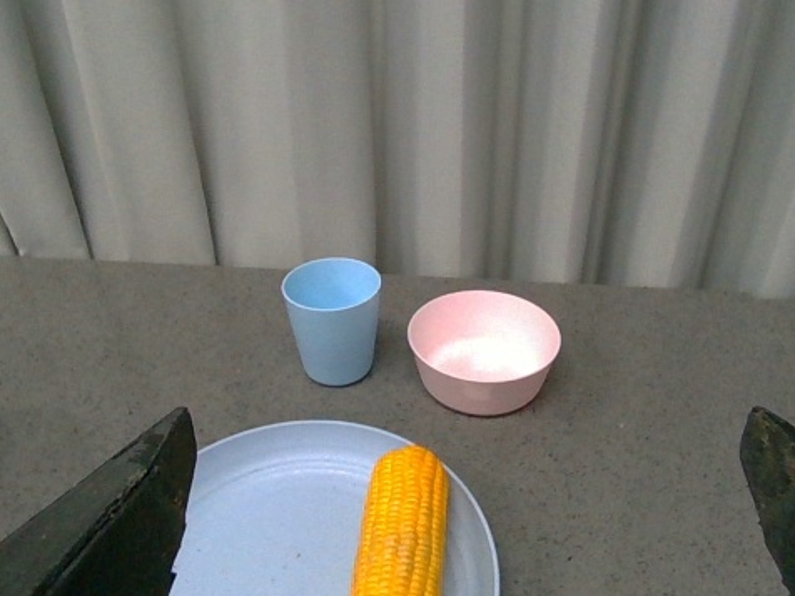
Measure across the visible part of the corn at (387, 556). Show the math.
Real span ~ 4.5 cm
Endpoints: (358, 554), (443, 561)
Span in pixels = sqrt((443 - 358)**2 + (561 - 554)**2) = 85 px
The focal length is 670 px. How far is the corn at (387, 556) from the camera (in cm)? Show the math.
Depth = focal length * real span / span in pixels = 670 * 4.5 / 85 = 35.5 cm
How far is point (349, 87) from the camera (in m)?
0.61
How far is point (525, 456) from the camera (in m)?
0.47
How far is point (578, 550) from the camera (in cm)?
40.5
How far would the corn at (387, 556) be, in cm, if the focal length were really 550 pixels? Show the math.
Depth = focal length * real span / span in pixels = 550 * 4.5 / 85 = 29.1 cm
